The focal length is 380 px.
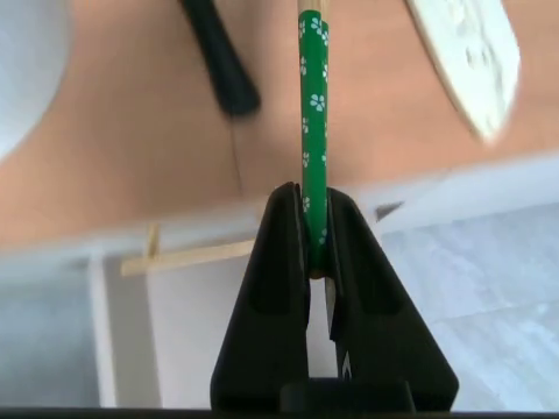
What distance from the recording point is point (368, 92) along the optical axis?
0.22 metres

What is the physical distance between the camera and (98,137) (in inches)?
8.45

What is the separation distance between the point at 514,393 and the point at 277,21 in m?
1.02

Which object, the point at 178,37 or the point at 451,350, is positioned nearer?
the point at 178,37

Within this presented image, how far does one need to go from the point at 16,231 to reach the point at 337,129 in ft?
0.60

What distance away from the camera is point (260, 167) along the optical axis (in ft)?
0.69

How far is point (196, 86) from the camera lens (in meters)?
0.22

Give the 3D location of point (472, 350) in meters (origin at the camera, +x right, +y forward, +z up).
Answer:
(0.462, 0.905, -0.339)

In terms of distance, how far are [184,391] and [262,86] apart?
1.573 ft

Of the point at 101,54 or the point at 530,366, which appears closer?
the point at 101,54

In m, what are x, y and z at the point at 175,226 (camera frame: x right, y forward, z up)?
(-0.059, 0.217, -0.009)

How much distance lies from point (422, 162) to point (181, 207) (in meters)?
0.13

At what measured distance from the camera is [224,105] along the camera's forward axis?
0.680 feet

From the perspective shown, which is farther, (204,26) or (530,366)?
(530,366)

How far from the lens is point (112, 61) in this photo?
224mm

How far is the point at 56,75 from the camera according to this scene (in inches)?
8.27

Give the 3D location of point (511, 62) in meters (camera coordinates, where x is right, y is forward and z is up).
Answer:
(0.135, 0.217, 0.085)

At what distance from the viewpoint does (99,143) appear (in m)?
0.21

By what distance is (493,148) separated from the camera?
0.679 feet

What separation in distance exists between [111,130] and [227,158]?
0.07 meters

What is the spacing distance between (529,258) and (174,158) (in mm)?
998
